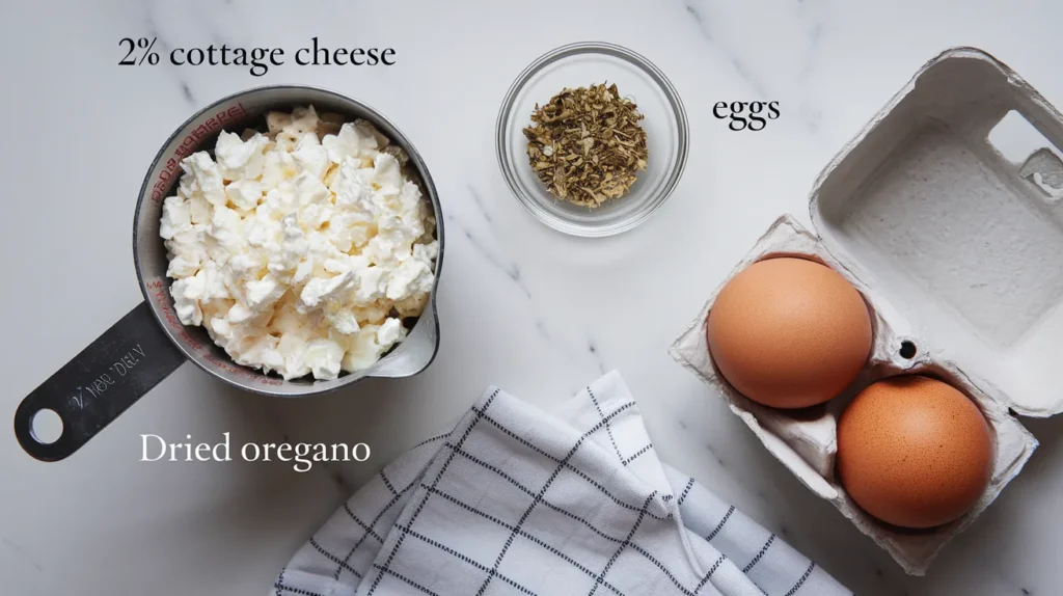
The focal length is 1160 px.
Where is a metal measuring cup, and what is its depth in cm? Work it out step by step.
Location: (156, 315)
Edge pixels: (28, 452), (388, 120)
Apparent span = sqrt((388 - 28)**2 + (452 - 120)**2) = 490 px
Real span ~ 12.8 cm
Depth = focal length * real span / apparent span = 1160 * 12.8 / 490 = 30.3 cm
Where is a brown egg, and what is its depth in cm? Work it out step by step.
Location: (789, 331)
Edge pixels: (706, 327), (870, 337)
Apparent span = sqrt((870 - 706)**2 + (337 - 327)**2) = 164 px
Real span ~ 4.4 cm
Depth = focal length * real span / apparent span = 1160 * 4.4 / 164 = 31.1 cm
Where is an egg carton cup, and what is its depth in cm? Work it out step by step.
Location: (821, 423)
Edge pixels: (715, 289), (980, 512)
Apparent span = sqrt((980 - 715)**2 + (512 - 289)**2) = 346 px
Real span ~ 9.7 cm
Depth = focal length * real span / apparent span = 1160 * 9.7 / 346 = 32.5 cm
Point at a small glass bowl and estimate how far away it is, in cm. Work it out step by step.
Location: (629, 87)
Edge pixels: (540, 57), (651, 213)
Apparent span = sqrt((651 - 540)**2 + (213 - 57)**2) = 191 px
Real span ~ 6.0 cm
Depth = focal length * real span / apparent span = 1160 * 6.0 / 191 = 36.4 cm
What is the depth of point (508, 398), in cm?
35.3
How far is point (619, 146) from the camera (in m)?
0.35
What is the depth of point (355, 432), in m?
0.36
